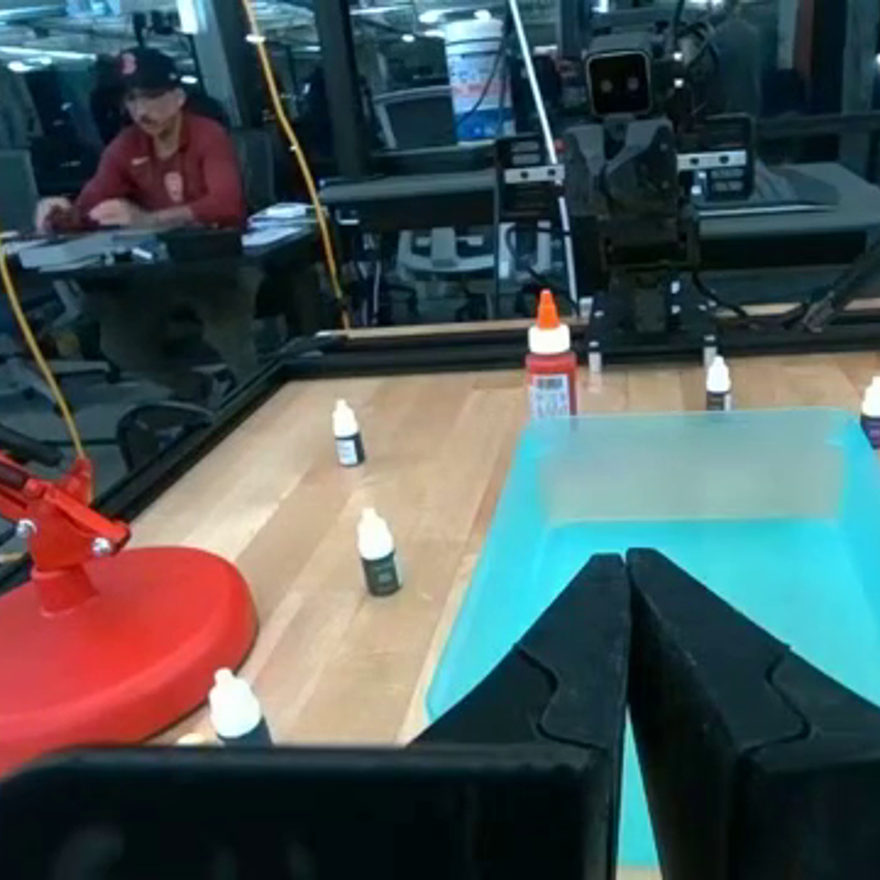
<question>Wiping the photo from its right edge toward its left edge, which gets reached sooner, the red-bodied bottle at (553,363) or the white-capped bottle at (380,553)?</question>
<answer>the red-bodied bottle</answer>
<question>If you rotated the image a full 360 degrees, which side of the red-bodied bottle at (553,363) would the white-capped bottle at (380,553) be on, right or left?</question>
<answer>left</answer>
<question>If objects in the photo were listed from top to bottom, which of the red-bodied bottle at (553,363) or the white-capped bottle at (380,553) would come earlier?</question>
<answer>the red-bodied bottle</answer>
